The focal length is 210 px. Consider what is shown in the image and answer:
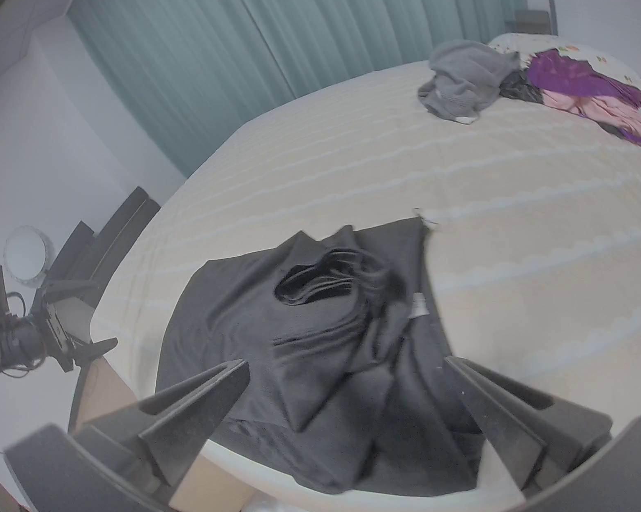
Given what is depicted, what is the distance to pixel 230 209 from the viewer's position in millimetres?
416

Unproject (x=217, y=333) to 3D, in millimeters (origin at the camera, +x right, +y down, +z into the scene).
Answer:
(-106, 79, 201)

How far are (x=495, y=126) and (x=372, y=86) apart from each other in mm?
583

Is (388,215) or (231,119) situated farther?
(231,119)

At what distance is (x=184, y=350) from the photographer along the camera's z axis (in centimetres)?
21.1

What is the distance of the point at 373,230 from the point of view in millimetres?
193

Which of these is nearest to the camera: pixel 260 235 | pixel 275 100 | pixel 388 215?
pixel 388 215

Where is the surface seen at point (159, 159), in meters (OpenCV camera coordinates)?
(-1.779, -1.041, 1.920)

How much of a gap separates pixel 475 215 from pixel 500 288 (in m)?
0.081

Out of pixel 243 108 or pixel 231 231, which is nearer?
pixel 231 231

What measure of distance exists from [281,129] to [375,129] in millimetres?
440

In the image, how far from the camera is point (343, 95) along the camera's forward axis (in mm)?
685

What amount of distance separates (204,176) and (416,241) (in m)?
0.842

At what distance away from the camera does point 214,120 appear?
159.4cm

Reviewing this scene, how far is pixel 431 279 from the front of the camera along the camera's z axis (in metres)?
0.162

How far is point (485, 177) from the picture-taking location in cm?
19.5

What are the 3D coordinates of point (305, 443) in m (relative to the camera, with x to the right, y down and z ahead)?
(-0.013, 0.123, 0.113)

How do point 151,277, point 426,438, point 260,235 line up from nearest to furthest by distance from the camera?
point 426,438, point 260,235, point 151,277

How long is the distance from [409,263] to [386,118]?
0.384 m

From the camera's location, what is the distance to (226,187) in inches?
20.36

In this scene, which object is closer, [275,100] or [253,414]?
[253,414]

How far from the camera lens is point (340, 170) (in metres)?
0.324

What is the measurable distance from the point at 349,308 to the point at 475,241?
128mm
